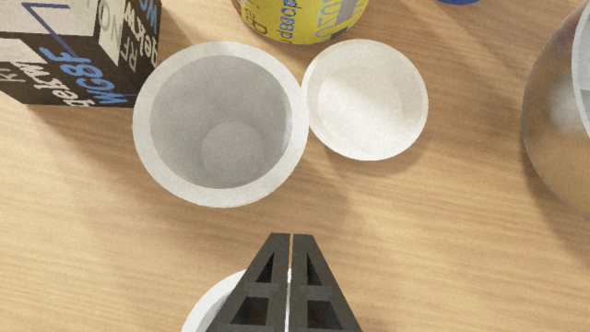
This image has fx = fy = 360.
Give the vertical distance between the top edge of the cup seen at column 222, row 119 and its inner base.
Approximately 4 centimetres.

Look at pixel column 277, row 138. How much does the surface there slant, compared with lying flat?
Approximately 74°.

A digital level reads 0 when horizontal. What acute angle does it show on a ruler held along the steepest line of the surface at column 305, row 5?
Approximately 90°.

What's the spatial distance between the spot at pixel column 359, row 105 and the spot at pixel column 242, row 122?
Approximately 5 centimetres.

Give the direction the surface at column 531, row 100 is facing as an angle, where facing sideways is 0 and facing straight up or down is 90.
Approximately 17°.

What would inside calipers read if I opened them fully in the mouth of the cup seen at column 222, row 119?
Approximately 4 centimetres.

